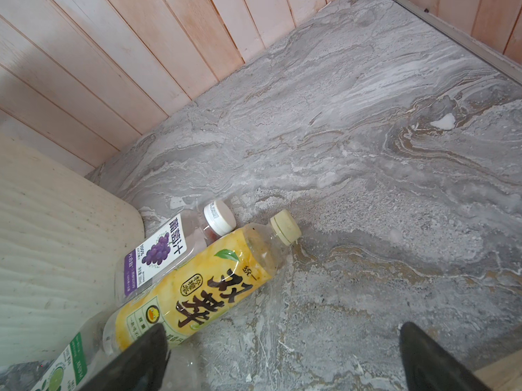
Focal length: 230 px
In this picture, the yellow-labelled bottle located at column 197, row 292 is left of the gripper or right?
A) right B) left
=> B)
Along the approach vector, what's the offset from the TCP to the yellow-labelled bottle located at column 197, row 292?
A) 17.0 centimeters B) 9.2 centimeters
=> B)
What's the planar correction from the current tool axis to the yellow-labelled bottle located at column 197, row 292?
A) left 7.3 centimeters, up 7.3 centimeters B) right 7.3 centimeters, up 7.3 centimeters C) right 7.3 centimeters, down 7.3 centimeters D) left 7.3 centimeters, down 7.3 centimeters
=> D)
